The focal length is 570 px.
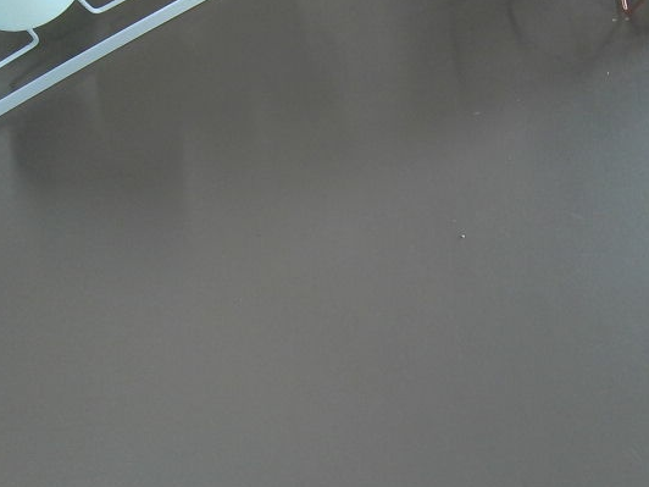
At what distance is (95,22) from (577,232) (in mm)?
373

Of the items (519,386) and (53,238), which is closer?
(519,386)

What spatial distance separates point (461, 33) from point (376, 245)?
167 millimetres

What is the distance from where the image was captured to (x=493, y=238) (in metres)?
0.388

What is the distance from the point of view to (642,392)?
0.369 m

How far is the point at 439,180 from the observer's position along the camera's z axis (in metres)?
0.396

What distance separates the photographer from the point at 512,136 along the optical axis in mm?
398

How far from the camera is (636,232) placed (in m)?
0.384

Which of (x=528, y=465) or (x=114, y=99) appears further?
(x=114, y=99)

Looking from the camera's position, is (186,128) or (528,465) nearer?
(528,465)

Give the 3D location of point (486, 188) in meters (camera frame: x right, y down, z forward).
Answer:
(0.113, -0.038, 0.394)

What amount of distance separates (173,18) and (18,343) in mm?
254

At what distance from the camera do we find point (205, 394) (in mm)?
384

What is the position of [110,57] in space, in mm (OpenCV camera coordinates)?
(-155, -134, 416)

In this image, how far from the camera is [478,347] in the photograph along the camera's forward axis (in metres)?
0.378

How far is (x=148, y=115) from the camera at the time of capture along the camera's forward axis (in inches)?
16.14

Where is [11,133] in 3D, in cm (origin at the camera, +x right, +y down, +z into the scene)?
(-22.3, -7.8, 41.2)

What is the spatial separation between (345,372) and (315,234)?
0.317 ft

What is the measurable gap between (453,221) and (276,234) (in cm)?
12.3

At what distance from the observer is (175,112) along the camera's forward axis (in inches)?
16.12

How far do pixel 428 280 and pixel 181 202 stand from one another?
181 millimetres
